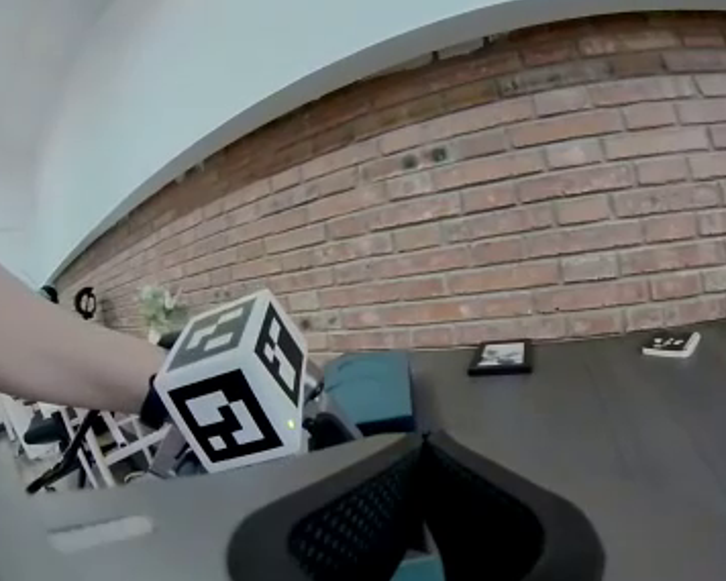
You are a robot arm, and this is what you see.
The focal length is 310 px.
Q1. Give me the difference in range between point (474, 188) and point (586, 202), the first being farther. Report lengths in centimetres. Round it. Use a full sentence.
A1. Point (474, 188) is farther from the camera than point (586, 202) by 11 centimetres.

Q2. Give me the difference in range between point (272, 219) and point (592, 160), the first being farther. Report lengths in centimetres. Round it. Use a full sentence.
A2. Point (272, 219) is farther from the camera than point (592, 160) by 43 centimetres.

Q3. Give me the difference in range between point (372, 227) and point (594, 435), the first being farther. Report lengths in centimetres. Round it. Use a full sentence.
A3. Point (372, 227) is farther from the camera than point (594, 435) by 47 centimetres.

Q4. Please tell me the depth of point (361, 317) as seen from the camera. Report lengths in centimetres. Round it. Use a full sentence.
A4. The picture puts point (361, 317) at a depth of 78 centimetres.

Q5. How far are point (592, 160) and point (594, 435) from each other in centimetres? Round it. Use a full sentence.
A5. The Euclidean distance from point (592, 160) to point (594, 435) measures 50 centimetres.

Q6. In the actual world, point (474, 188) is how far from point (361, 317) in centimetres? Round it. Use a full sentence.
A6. The actual distance between point (474, 188) and point (361, 317) is close to 41 centimetres.

